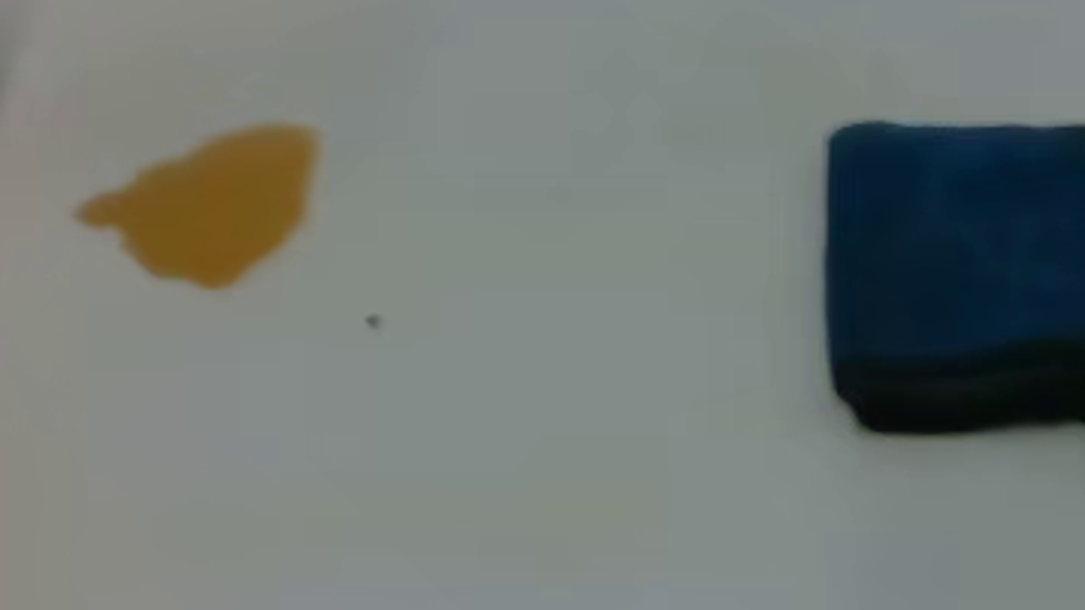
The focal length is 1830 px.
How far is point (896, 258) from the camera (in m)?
0.587
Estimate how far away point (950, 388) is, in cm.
56.5
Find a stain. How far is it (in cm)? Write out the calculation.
Location: (207, 212)
Edge pixels: (131, 254), (313, 164)
Apparent size = √((313 − 131)² + (254 − 164)²) = 203 px
Physical size ≈ 6.9 cm
Distance = focal length × physical size ÷ apparent size = 1830 × 6.9 ÷ 203 = 62.2 cm
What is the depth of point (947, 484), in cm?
56.0
